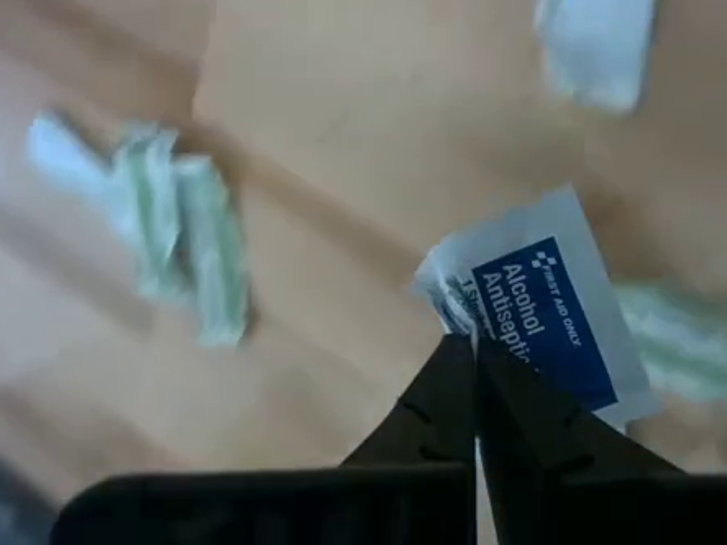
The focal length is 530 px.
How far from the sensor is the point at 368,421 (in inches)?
6.30

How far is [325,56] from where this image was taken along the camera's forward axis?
0.12 meters

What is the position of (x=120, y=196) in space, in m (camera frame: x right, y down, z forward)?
(-0.074, -0.024, 0.175)

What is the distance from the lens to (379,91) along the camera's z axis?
0.400 feet

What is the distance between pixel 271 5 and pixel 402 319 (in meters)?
0.08

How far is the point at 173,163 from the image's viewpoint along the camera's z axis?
0.16m

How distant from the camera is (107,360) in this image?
211 mm

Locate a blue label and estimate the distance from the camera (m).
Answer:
(552, 307), 0.102 m

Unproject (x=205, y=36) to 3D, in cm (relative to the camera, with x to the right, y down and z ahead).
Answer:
(-3.9, -6.0, 13.9)

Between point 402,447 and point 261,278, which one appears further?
point 261,278

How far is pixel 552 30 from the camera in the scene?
0.325ft

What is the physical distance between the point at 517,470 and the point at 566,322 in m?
0.04

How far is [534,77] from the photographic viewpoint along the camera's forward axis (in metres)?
0.10

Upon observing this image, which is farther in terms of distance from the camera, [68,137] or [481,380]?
[68,137]

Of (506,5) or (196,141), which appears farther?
(196,141)

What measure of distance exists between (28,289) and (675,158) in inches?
8.86

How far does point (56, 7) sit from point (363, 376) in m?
0.14

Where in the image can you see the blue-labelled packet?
(457,302)

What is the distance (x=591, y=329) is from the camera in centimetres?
10.1
